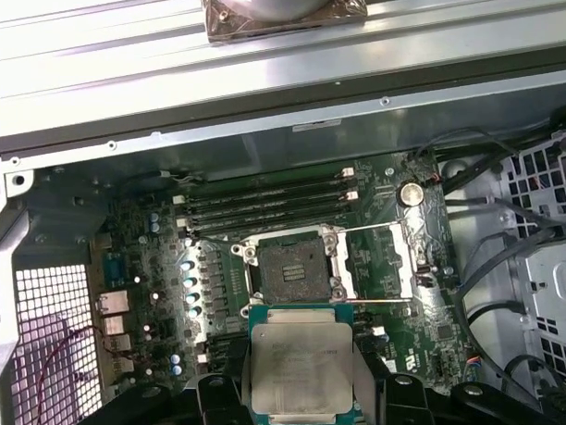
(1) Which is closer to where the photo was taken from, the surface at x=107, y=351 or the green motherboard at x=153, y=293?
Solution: surface at x=107, y=351
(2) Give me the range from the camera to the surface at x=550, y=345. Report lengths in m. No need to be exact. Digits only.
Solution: 0.31
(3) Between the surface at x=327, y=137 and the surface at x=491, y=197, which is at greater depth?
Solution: surface at x=491, y=197
